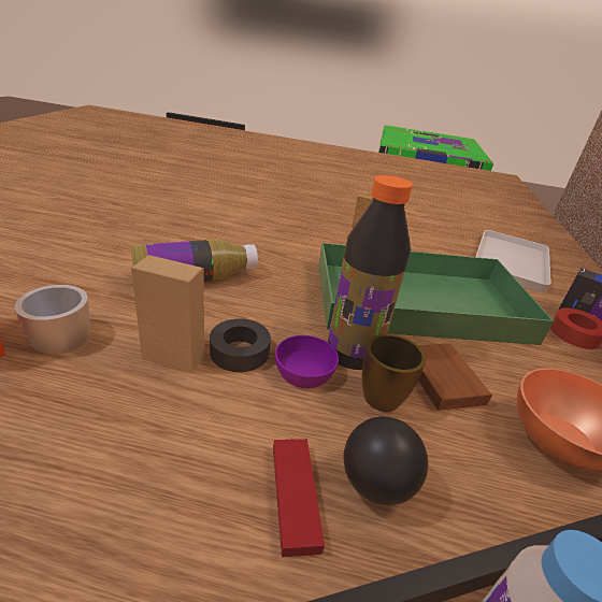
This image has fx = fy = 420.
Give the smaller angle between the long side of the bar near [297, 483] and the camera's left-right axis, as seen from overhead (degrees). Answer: around 83 degrees
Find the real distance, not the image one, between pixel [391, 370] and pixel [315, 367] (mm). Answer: around 90 mm
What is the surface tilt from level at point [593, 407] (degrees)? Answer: around 63 degrees
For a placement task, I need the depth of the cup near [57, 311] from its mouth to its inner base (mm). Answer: around 37 mm
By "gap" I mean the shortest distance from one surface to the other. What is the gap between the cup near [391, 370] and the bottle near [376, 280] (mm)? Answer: around 13 mm
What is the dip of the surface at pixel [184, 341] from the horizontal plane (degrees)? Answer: around 90 degrees
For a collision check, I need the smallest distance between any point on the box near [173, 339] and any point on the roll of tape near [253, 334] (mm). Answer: around 5 mm
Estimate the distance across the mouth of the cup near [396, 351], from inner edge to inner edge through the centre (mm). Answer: around 43 mm
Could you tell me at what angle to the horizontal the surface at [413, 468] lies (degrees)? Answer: around 51 degrees
